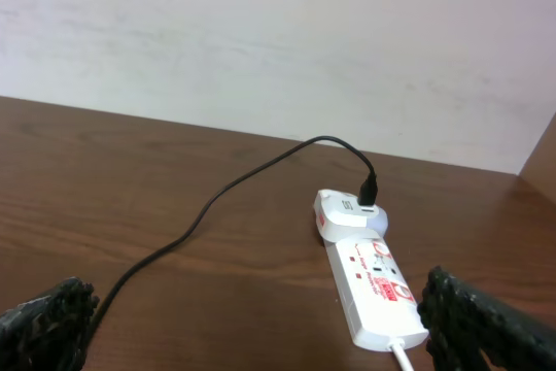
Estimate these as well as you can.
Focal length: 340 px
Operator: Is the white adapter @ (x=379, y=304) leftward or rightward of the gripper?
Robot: right
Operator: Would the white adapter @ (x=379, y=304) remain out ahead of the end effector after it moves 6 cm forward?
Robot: yep
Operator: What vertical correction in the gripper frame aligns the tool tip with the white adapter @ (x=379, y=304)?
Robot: down: 14.1 cm
